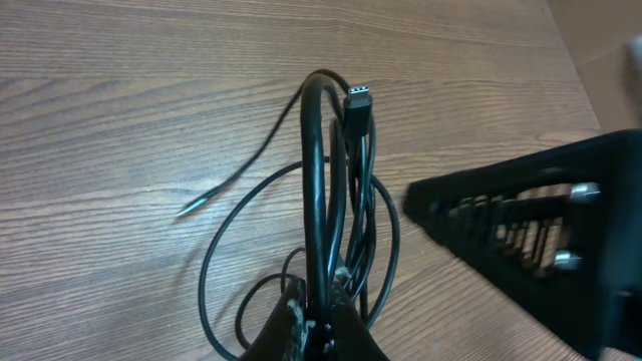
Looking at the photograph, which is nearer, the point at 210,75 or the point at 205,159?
the point at 205,159

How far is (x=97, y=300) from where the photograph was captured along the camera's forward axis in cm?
28.5

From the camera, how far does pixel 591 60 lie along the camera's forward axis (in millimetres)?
754

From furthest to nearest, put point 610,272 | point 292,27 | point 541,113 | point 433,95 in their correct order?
point 541,113 → point 433,95 → point 292,27 → point 610,272

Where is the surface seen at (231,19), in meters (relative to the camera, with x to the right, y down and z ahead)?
(-0.117, -0.208, 0.418)

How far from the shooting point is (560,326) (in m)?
0.093

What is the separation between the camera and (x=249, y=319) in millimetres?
332

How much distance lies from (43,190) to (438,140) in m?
0.495

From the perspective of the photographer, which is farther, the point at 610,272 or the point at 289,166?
the point at 289,166

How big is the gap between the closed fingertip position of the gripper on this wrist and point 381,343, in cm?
33.8

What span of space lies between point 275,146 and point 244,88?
8.2cm

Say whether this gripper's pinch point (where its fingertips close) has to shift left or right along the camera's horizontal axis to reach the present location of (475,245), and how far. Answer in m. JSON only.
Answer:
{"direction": "right", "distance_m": 0.059}

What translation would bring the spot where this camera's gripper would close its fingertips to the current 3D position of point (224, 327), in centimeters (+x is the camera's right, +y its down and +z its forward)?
(-9.6, 11.1, 22.5)

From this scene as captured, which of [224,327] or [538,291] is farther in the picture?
[224,327]

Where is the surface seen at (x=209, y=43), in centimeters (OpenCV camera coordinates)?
(-13.8, -16.8, 39.6)

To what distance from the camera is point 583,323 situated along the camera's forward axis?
0.089m

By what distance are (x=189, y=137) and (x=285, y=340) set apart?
0.335 meters

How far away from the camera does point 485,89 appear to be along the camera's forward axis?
60.2 centimetres

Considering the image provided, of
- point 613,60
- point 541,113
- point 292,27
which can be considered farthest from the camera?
point 613,60

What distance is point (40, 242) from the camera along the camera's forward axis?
27.9 cm

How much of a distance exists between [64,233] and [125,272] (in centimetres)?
6.2

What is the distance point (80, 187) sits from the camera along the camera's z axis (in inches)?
11.87

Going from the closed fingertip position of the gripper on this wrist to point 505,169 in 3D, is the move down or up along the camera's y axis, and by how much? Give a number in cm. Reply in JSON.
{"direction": "up", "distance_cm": 3.8}

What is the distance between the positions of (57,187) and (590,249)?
1.238 feet

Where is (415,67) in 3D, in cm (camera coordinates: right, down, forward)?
(15.5, -18.8, 53.9)

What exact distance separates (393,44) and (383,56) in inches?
1.44

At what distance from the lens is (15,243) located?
0.892 ft
